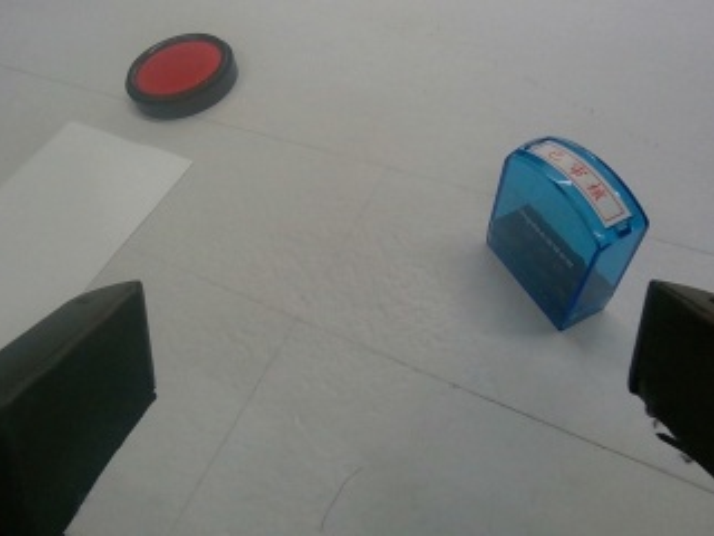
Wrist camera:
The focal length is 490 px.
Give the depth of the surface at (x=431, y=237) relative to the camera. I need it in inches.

8.6

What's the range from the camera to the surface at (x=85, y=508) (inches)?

6.8

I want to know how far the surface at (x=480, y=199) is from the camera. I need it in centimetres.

22.5

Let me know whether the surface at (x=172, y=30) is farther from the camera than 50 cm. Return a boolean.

false

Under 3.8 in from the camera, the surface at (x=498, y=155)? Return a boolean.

false

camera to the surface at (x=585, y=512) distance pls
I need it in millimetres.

154

